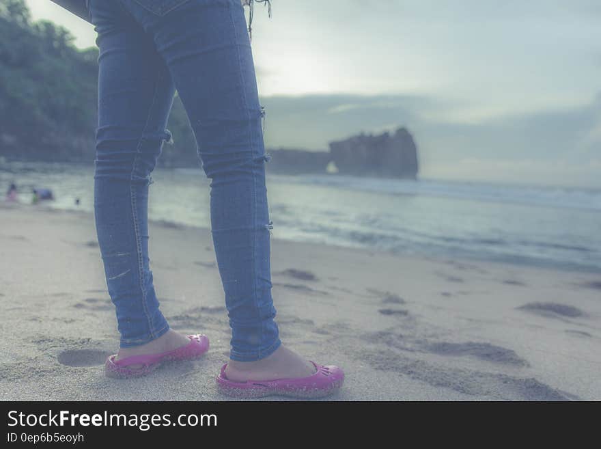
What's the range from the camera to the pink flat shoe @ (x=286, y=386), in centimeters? 130.5 cm
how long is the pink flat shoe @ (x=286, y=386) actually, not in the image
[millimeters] 230 mm
